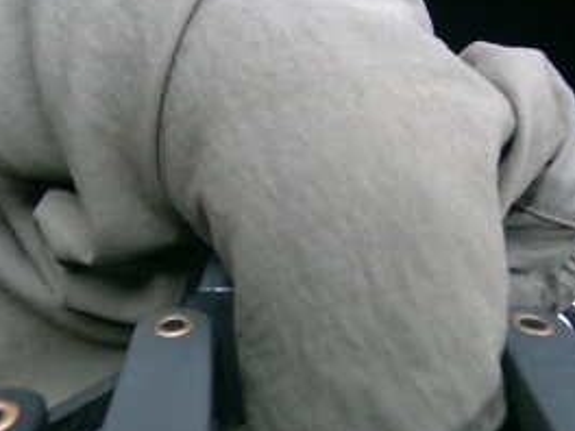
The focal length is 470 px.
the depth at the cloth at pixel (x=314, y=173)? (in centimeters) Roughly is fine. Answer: approximately 7 cm
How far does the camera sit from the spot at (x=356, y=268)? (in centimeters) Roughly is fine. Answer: approximately 6 cm
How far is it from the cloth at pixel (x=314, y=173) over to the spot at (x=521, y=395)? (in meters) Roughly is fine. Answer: approximately 0.04 m
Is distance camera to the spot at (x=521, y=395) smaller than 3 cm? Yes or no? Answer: no
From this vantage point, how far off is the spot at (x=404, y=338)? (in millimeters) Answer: approximately 60 mm
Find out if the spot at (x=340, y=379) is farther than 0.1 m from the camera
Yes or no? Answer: no
